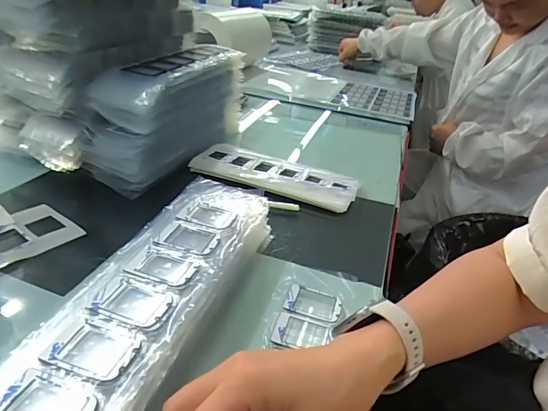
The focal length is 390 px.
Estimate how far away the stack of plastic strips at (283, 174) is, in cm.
58.2
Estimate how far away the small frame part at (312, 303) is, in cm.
36.9
